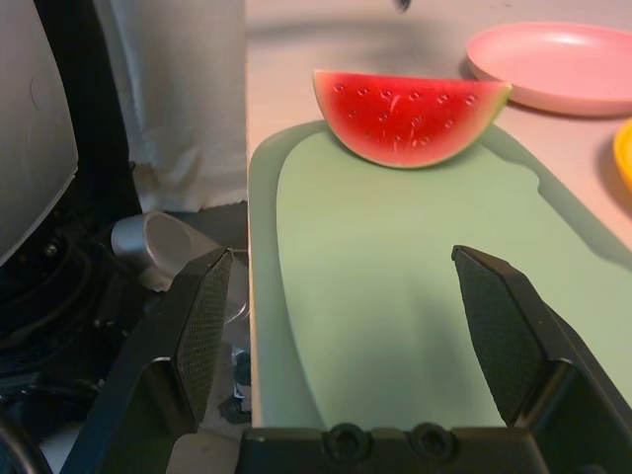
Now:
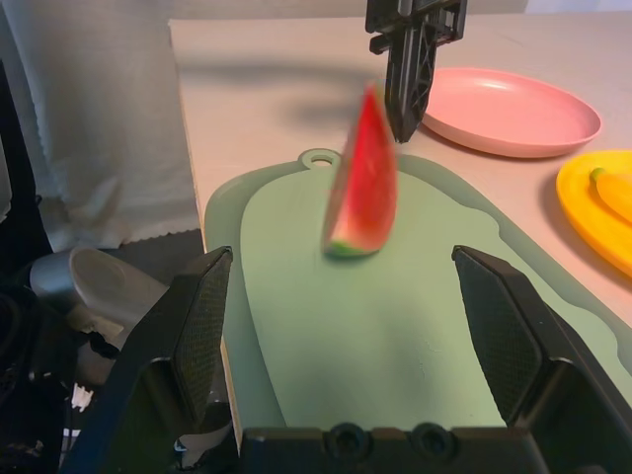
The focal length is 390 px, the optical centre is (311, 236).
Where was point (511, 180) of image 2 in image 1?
[569, 139]
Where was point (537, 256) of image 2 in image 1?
[580, 214]
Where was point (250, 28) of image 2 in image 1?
out of view
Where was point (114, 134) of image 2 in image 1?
[196, 106]
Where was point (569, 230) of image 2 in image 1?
[626, 191]
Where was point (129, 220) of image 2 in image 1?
[208, 187]
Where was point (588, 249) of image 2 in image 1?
out of view
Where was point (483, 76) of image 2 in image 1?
[560, 31]
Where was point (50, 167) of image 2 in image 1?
[143, 136]
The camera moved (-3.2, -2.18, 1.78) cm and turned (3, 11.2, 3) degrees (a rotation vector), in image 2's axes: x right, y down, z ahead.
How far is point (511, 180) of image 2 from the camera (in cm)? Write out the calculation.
Match in image 1: (569, 139)
Lens distortion: small
Without the rotation = (569, 139) rotated by (-3, -11.2, -3) degrees = (465, 159)
Parallax in x = 465 - 511 = -46 px
Pixels from centre = 465 - 311 = 154 px
Depth = (focal length × move right - pixels from centre × move ahead) / parallax = (390 × (-3.2) - 154 × 1.78) / (-46) = (-1248 - 274.12) / (-46) = -1522.12 / (-46) = 33.1 cm
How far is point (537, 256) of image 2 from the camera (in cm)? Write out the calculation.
Match in image 1: (580, 214)
Lens distortion: small
Without the rotation = (580, 214) rotated by (-3, -11.2, -3) degrees = (479, 225)
Parallax in x = 479 - 537 = -58 px
Pixels from centre = 479 - 311 = 168 px
Depth = (focal length × move right - pixels from centre × move ahead) / parallax = (390 × (-3.2) - 168 × 1.78) / (-58) = (-1248 - 299.04) / (-58) = -1547.04 / (-58) = 26.7 cm
